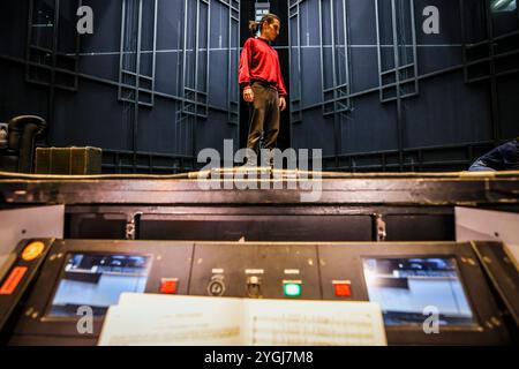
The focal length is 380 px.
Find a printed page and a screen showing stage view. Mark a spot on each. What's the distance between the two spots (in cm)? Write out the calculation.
Printed page: pixel (172, 321), depth ≈ 51.8 cm
Screen showing stage view: pixel (418, 291), depth ≈ 55.1 cm
Offset in the image plane ≈ 35.5 cm
Depth offset = 55.1 - 51.8 = 3.3 cm
Straight-line distance = sqrt(offset in the image plane^2 + depth offset^2) = sqrt(35.5^2 + 3.3^2) = 35.7 cm
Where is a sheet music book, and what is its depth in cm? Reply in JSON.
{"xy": [240, 321], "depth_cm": 52.0}
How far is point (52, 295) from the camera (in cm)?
56.9
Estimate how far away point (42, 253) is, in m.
0.61
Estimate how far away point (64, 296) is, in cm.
56.7
